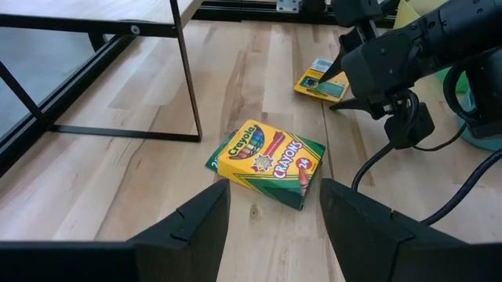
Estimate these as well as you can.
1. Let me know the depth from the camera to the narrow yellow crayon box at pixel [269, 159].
~26.4 cm.
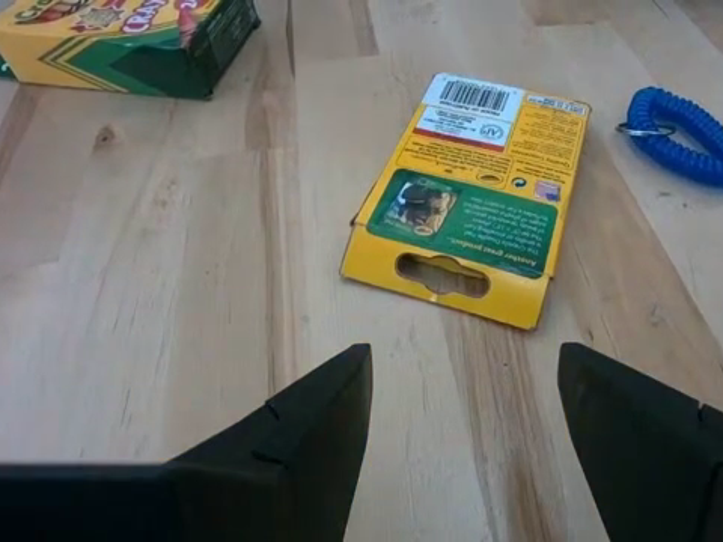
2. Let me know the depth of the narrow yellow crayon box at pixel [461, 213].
~17.3 cm.
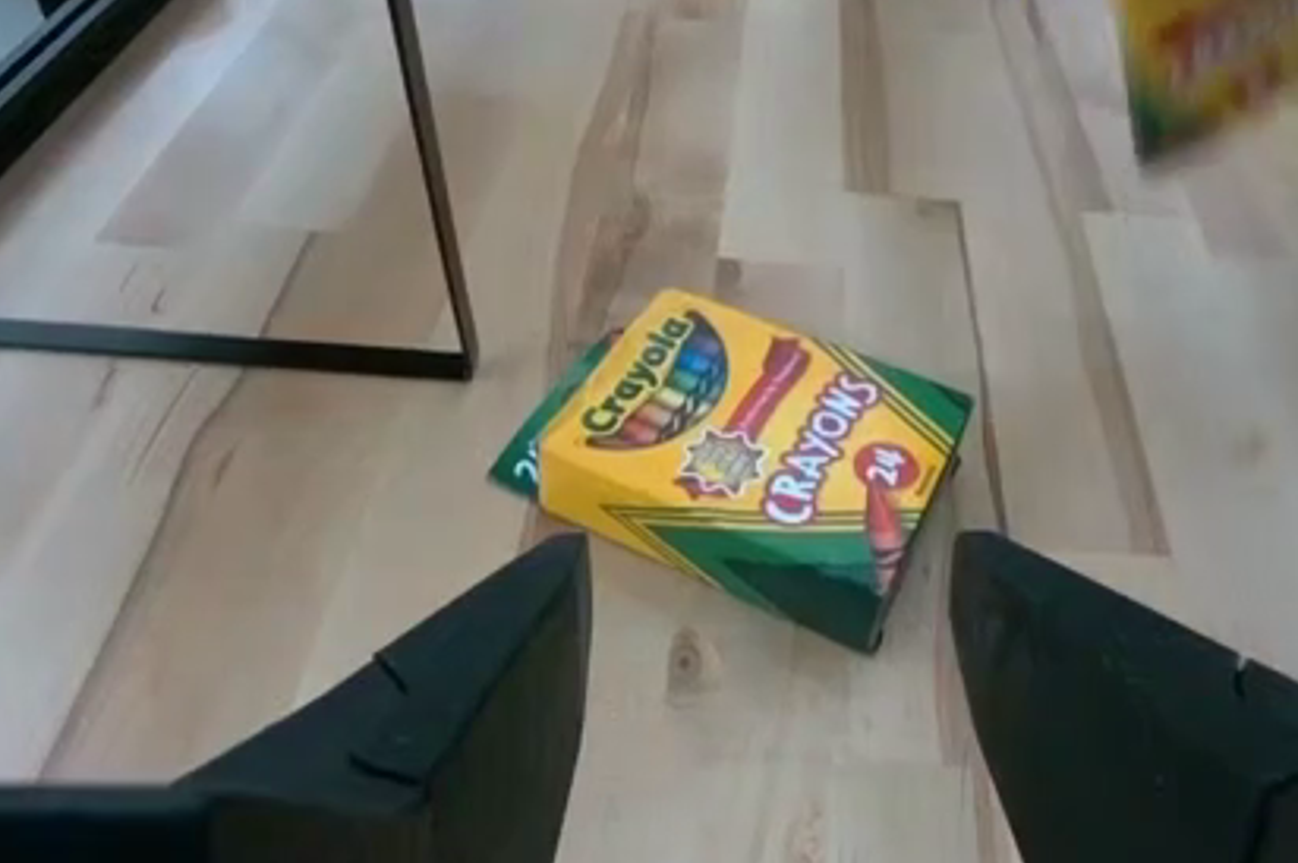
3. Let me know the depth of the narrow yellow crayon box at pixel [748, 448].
~26.4 cm.
